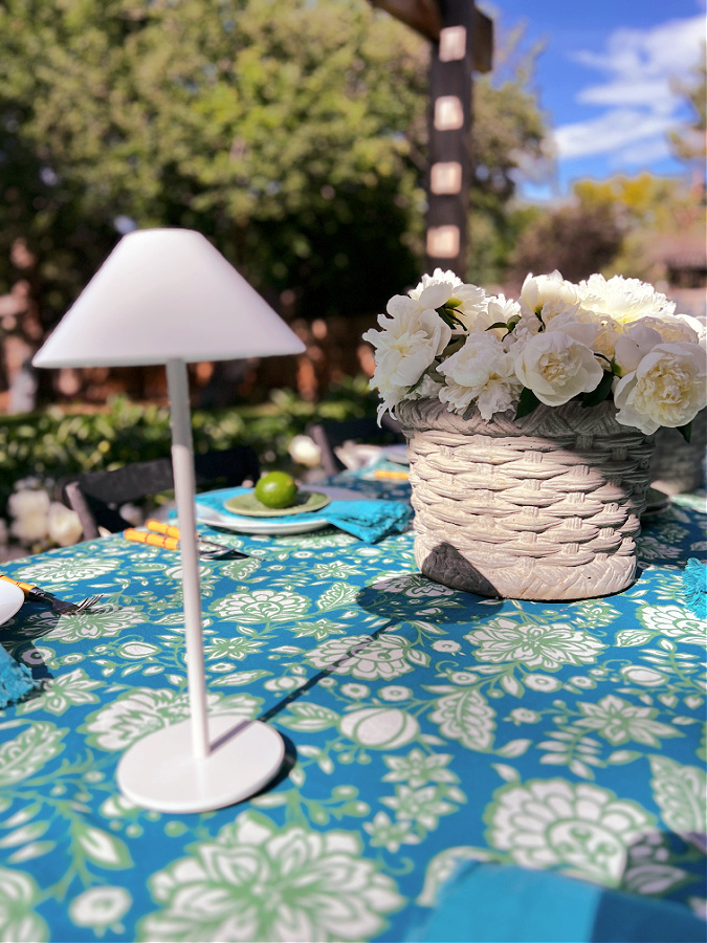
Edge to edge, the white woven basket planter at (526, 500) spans 23.8 centimetres.
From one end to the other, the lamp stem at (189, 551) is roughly 29.9 centimetres.
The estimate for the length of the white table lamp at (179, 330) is 41.3 centimetres.
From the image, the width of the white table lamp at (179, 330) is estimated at 18.8 centimetres.
